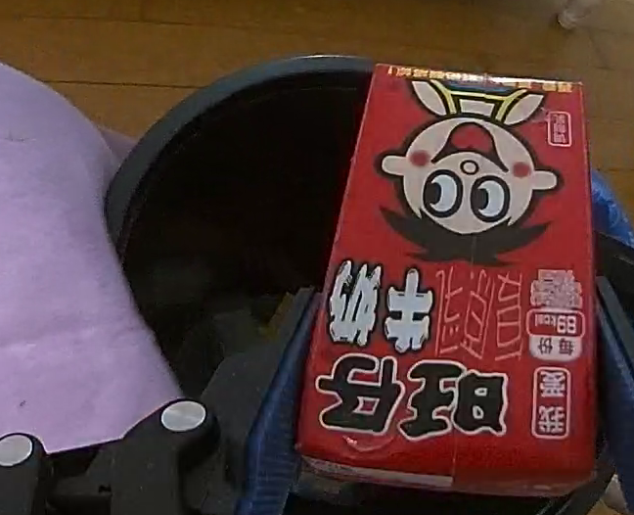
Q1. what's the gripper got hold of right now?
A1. a red drink carton

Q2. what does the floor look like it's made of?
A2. it looks like wood, or something with a wood look.

Q3. Which one's further back, the red milk carton at [458, 290] or point [209, 117]? Answer in a sentence.
A3. Point [209, 117] lies farther out.

Q4. I'd like to know which is nearer the camera: point [45, 427] or point [353, 444]. Tell me briefly.
A4. Point [353, 444], I think.

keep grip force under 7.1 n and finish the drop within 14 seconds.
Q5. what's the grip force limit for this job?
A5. grip force has to stay under 7.1 n.

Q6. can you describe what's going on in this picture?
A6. a red carton with a cartoon face and chinese writing is held upside down between two blue gripper jaws, over a dark round bin. there's something smooth and light purple on the left, and a wooden-looking floor behind it all.

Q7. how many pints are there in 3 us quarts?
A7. there are 6 us pints in 3 us quarts.

Q8. how far is point [209, 117] from point [353, 444] in real life
Roughly is fine. Tell me briefly.
A8. Around 24 centimeters, point to point.

Q9. What's the depth of point [64, 294] in this frame? Roughly is fine. Tell me briefly.
A9. 13 centimeters or so.

